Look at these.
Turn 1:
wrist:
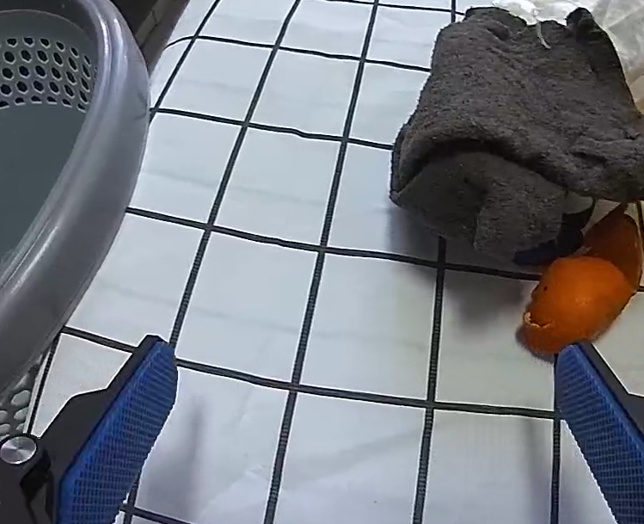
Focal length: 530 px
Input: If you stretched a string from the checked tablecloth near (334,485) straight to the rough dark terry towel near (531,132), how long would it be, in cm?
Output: 10.8
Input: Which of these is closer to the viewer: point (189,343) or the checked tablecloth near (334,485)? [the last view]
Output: checked tablecloth near (334,485)
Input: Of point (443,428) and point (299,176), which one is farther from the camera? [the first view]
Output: point (299,176)
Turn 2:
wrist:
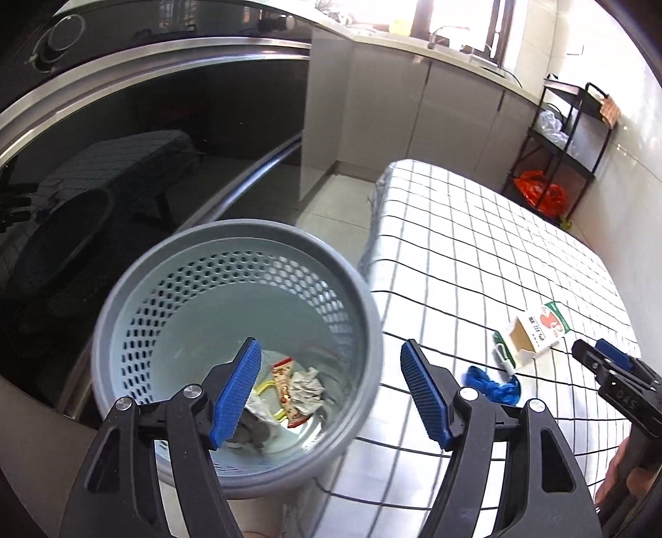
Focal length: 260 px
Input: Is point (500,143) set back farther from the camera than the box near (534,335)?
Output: yes
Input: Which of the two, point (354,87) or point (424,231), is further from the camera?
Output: point (354,87)
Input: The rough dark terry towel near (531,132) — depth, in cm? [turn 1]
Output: 12.7
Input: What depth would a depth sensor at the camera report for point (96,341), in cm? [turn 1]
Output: 15.3
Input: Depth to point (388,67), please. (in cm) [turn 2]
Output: 81.6
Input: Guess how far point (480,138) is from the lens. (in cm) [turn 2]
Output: 90.4
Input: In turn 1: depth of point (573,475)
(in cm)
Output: 13.0
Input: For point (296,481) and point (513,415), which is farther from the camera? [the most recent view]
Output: point (296,481)
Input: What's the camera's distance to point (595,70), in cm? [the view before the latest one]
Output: 15.4
